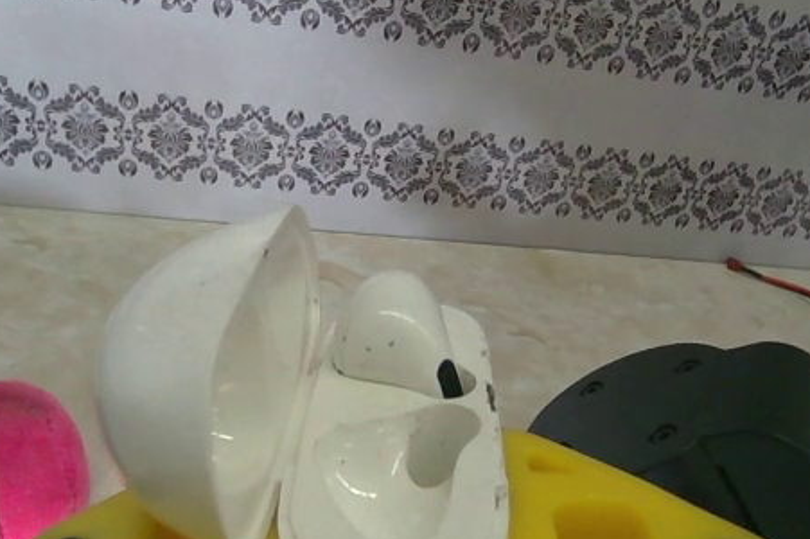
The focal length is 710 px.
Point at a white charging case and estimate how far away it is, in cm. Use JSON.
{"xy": [232, 421], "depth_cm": 5.9}
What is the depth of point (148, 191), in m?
0.55
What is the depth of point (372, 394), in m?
0.07
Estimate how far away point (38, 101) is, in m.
0.50
